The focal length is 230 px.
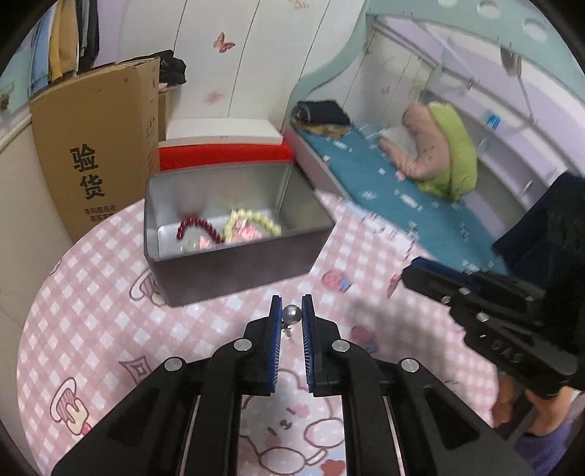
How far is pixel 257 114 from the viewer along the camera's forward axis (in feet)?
4.27

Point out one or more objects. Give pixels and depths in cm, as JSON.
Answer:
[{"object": "silver bead earring", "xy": [291, 315], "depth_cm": 11.7}, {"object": "open tin", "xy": [234, 271], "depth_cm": 16.3}]

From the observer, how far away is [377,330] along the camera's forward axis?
20.3cm

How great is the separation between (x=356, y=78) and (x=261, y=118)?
0.75m

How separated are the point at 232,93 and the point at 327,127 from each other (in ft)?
2.07

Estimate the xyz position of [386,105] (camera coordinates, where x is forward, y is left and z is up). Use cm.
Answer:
(148.2, -75.5, 114.3)

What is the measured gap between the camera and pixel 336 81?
1.24 meters

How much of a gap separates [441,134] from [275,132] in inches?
40.25

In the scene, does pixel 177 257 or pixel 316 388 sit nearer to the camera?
pixel 316 388

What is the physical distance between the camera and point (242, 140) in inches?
43.29

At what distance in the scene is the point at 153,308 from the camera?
6.25 inches

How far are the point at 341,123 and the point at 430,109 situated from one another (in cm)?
62.7

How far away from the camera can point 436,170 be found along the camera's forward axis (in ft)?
3.65

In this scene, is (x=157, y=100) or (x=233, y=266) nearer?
(x=233, y=266)

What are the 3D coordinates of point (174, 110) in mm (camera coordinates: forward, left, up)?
(1048, 723, 818)

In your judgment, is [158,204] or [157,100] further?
[157,100]

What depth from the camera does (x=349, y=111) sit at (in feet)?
4.81

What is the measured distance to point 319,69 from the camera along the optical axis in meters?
1.13
